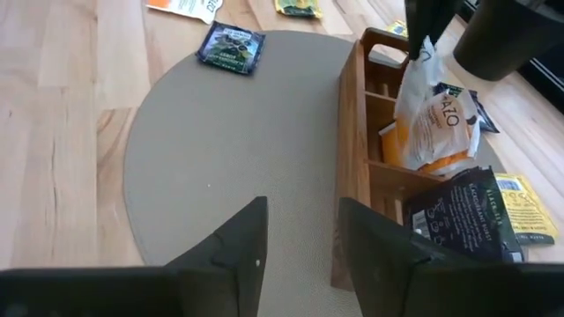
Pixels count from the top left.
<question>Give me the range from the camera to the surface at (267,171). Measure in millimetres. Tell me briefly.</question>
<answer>Approximately 248 mm.</answer>
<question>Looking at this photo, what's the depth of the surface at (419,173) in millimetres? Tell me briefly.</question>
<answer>216 mm from the camera.</answer>
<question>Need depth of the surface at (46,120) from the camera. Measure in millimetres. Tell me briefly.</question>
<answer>Somewhere near 234 mm.</answer>
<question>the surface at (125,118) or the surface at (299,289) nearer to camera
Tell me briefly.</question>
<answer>Closer: the surface at (299,289)</answer>
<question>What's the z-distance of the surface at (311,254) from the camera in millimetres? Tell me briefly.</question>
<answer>I'd estimate 214 mm.</answer>
